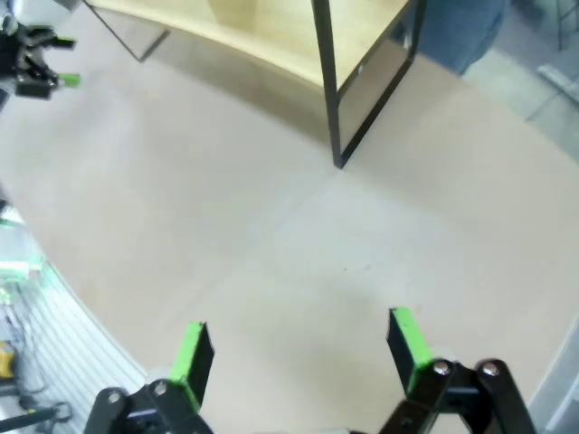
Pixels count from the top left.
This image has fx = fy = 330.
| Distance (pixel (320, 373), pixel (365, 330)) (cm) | 7.3 |
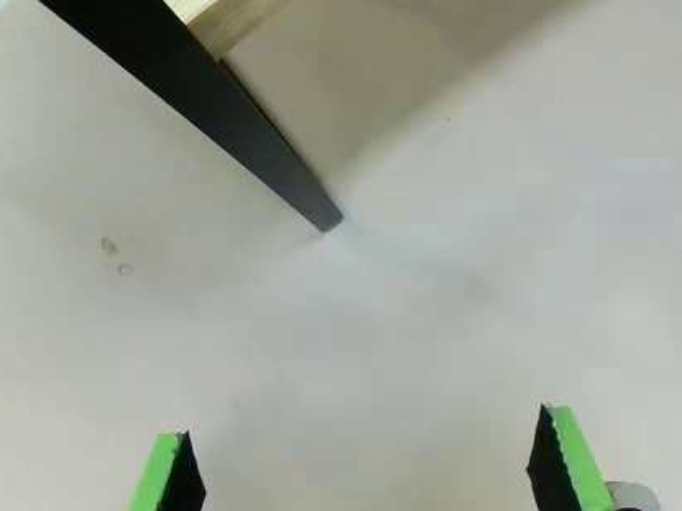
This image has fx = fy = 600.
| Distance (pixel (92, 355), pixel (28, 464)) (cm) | 6.8 |
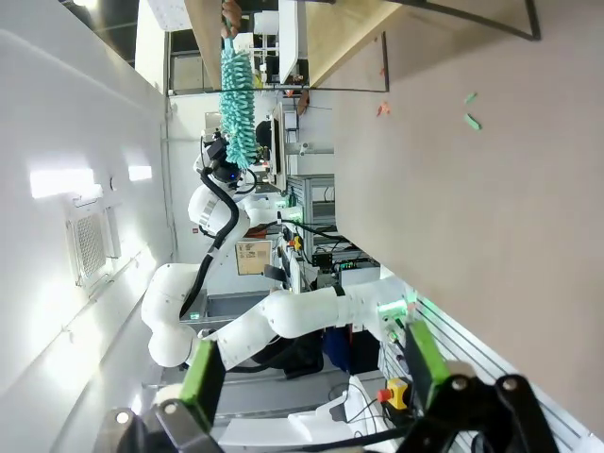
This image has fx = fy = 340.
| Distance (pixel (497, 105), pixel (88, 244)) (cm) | 321.9 |
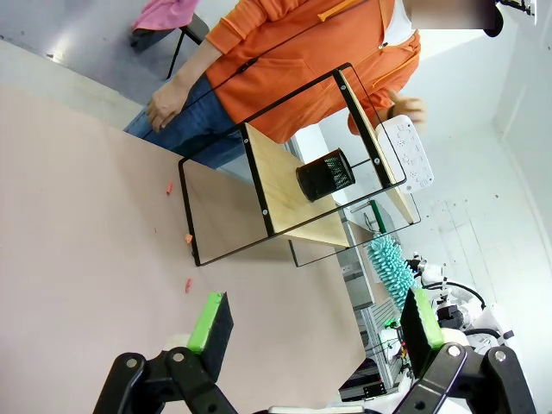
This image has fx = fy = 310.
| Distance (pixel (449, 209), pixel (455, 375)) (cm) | 375.2 |
